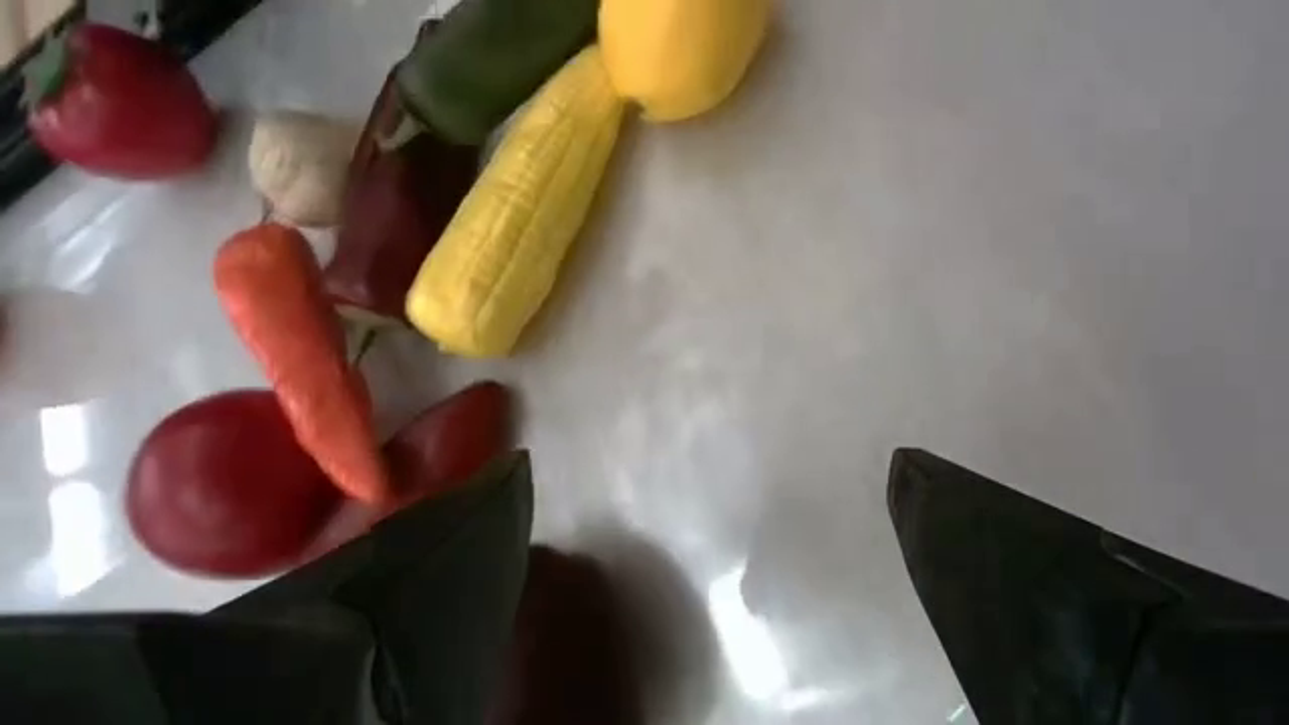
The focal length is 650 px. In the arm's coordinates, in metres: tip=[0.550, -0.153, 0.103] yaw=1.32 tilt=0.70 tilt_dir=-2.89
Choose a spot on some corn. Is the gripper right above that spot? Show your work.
Corn: pixel (514, 202)
Going straight down, the gripper lands at: (806, 505)
Gap right in the image ≈ -0.080 m
Gap up in the image ≈ 0.094 m
Image right, in the arm's axes = (cos(yaw), sin(yaw)) = (cos(1.32), sin(1.32)) = (0.248, 0.969)
Image up, in the arm's axes = (-sin(yaw), cos(yaw)) = (-0.969, 0.248)
Move = gap right × image right + gap up × image up = -0.080 × (0.248, 0.969) + 0.094 × (-0.969, 0.248) = (-0.111, -0.054) m
Goal = tip + move = (0.550, -0.153) + (-0.111, -0.054) = (0.439, -0.207) m
Length of the move = √((-0.111)² + (-0.054)²) = 0.123 m
Lined up (within 0.02 m)? 0.123 ≥ 0.02, so no
